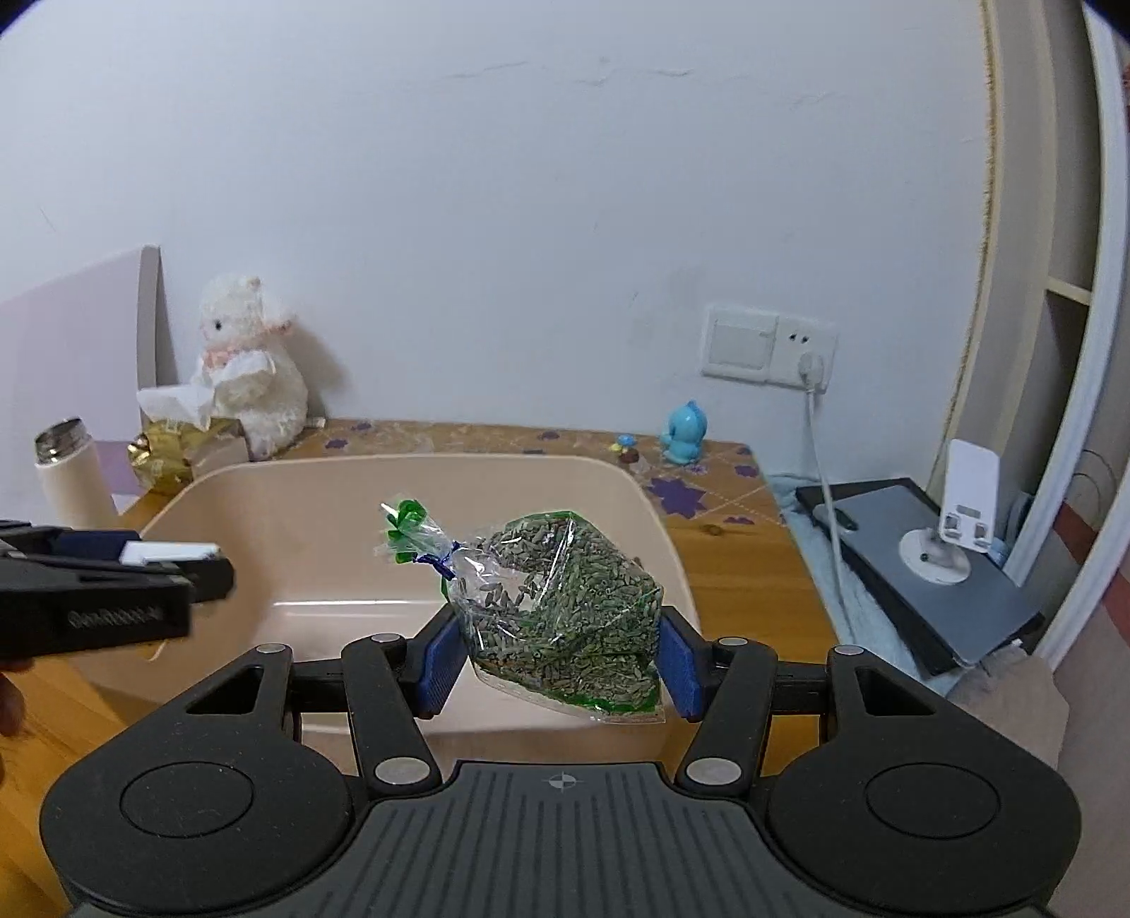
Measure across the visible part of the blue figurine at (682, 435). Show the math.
Actual span ≈ 7.4 cm
Edges: (676, 464), (690, 401)
Span in pixels = √((690 − 676)² + (464 − 401)²) = 65 px
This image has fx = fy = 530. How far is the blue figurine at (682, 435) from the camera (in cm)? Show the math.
Depth = focal length × actual span ÷ span in pixels = 530 × 7.4 ÷ 65 = 60.3 cm
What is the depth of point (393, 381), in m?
0.649
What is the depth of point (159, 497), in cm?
48.4
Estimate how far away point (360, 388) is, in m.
0.657
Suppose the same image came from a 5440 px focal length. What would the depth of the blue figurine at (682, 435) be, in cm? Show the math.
Depth = focal length × actual span ÷ span in pixels = 5440 × 7.4 ÷ 65 = 619.3 cm
